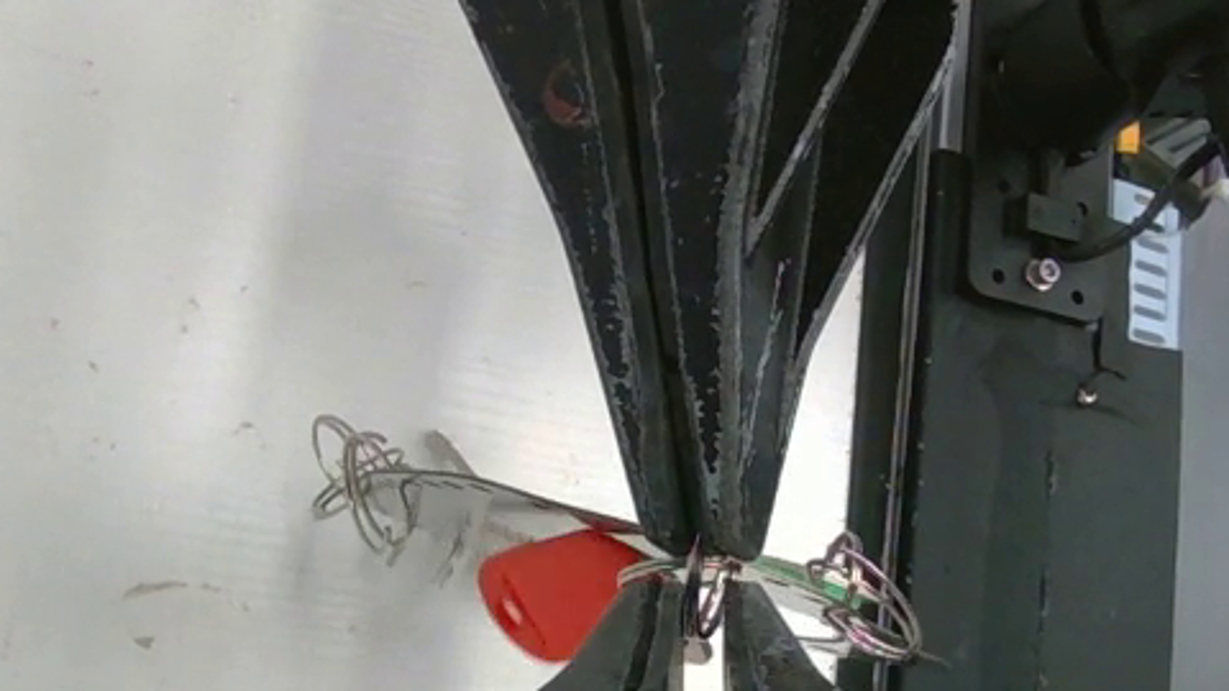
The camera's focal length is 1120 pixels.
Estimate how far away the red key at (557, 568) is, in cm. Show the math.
Real size: about 4.6 cm
Endpoints: (508, 638), (587, 528)
Size in the image = sqrt((587 - 508)^2 + (638 - 528)^2) = 135 px
Depth = focal length * real size / size in the image = 1120 * 4.6 / 135 = 38.2 cm
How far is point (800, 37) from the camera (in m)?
0.127
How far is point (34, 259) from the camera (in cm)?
33.8
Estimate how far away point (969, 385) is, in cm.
45.3
